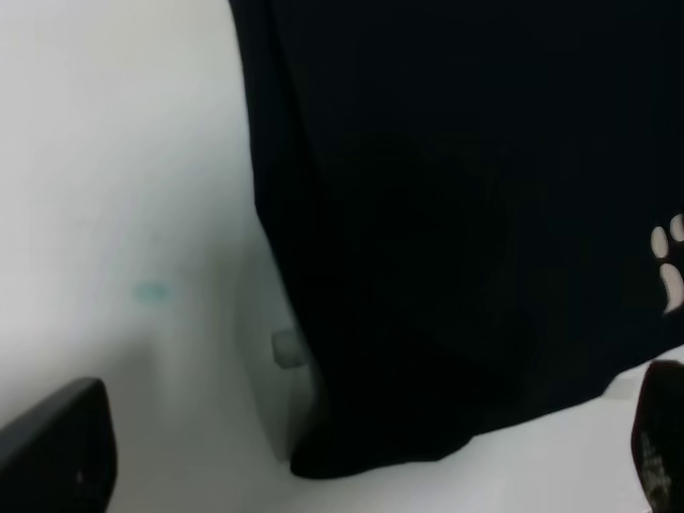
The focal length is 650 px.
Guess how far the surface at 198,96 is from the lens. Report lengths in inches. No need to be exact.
roughly 6 in
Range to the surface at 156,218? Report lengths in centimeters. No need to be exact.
roughly 14 cm
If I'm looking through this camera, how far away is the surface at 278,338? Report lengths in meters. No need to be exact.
roughly 0.16 m
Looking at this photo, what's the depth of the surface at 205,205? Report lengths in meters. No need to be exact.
roughly 0.15 m
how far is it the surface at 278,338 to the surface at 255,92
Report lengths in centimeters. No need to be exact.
roughly 6 cm
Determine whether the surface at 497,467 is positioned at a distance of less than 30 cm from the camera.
yes
